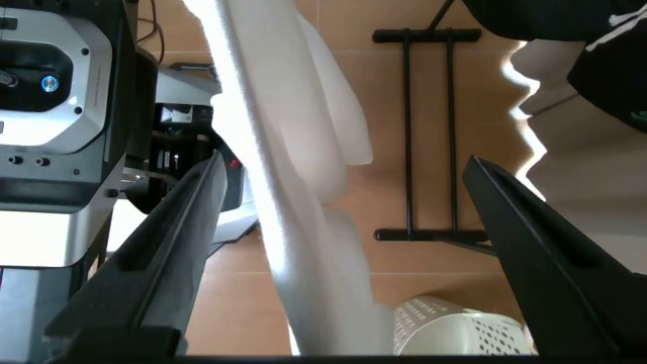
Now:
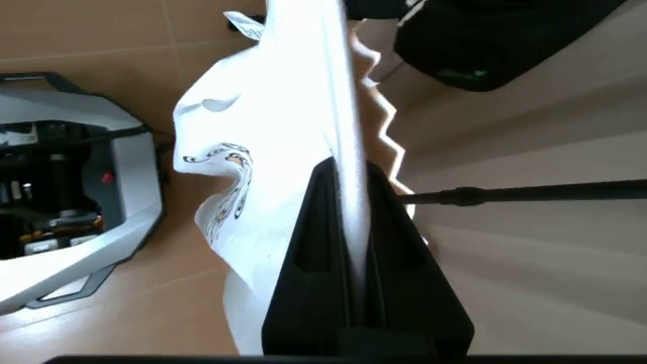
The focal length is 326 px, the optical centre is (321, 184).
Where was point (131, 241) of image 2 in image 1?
[241, 226]
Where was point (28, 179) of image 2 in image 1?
[178, 152]
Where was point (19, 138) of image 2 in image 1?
[180, 116]
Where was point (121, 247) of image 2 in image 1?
[233, 229]
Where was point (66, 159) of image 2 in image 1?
[207, 139]
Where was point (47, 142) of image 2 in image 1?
[198, 123]
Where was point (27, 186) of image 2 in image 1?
[176, 157]
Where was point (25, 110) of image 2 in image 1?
[189, 94]
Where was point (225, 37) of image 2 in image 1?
[368, 48]
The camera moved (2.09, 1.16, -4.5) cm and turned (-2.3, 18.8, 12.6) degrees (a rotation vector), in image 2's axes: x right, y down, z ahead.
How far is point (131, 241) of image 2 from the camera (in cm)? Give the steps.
Match in image 1: (241, 226)
Lens distortion: small
Without the rotation = (241, 226) rotated by (2.3, -18.8, -12.6) degrees = (127, 249)
Parallax in y = 249 - 241 = 8 px, too small to triangulate
Depth ~ 85.3 cm
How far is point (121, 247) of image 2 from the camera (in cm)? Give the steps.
Match in image 1: (233, 229)
Lens distortion: small
Without the rotation = (233, 229) rotated by (2.3, -18.8, -12.6) degrees = (117, 255)
Parallax in y = 255 - 247 = 8 px, too small to triangulate
Depth ~ 84.7 cm
